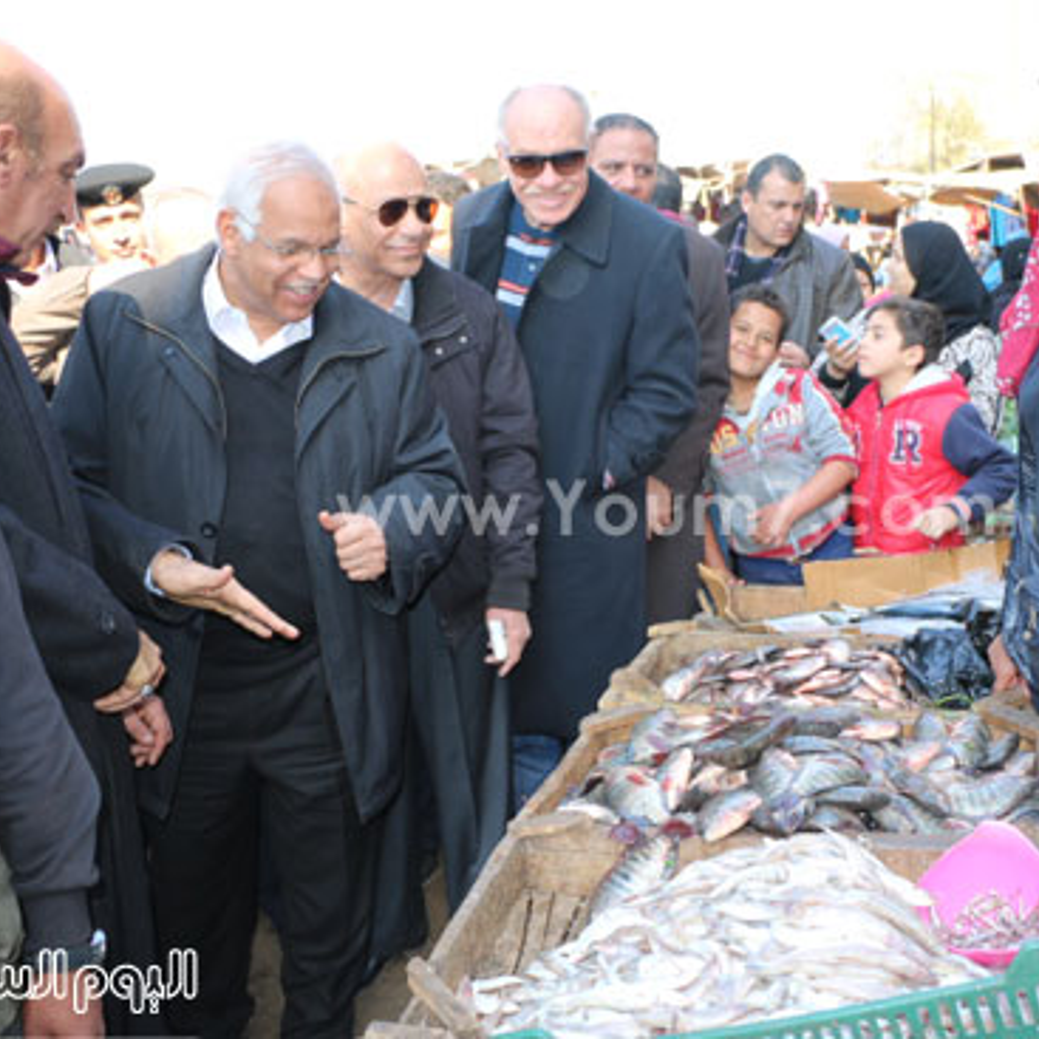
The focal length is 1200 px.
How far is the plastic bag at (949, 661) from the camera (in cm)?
367.4
